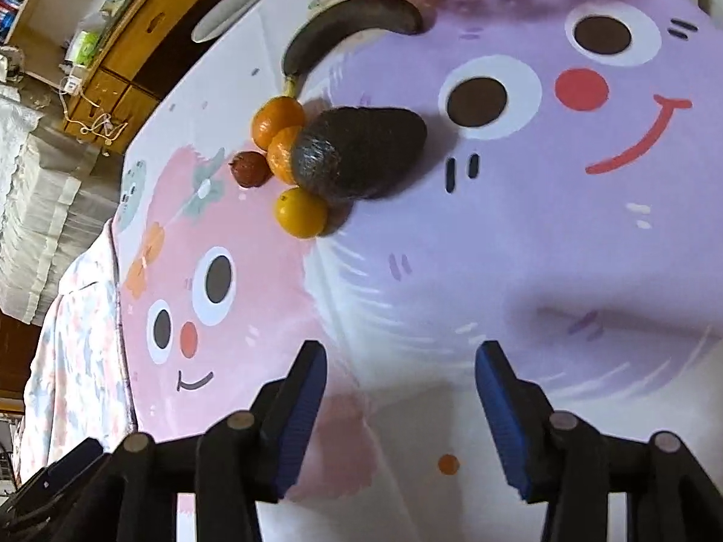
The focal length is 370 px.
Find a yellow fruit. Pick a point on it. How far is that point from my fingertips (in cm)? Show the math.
Where the fingertips would meet: at (403, 354), depth: about 12.9 cm
Yellow fruit: at (300, 211), depth: about 22.3 cm
Forward = object depth - fingertip depth = 22.3 - 12.9 = 9.4 cm
Right of the fingertips: about -6.3 cm
Down from the fingertips: about -6.2 cm
Distance = sqrt(forward^2 + right^2 + down^2) = sqrt(9.4^2 + (-6.3)^2 + (-6.2)^2) = 12.9 cm
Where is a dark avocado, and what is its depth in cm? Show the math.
Location: (353, 151)
Edges: (291, 154), (421, 154)
Apparent size = 421 - 291 = 130 px
True size: about 7.6 cm
Depth = focal length * true size / apparent size = 370 * 7.6 / 130 = 21.6 cm
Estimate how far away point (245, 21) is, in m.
0.40
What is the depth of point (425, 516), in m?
0.17
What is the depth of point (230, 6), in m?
0.40
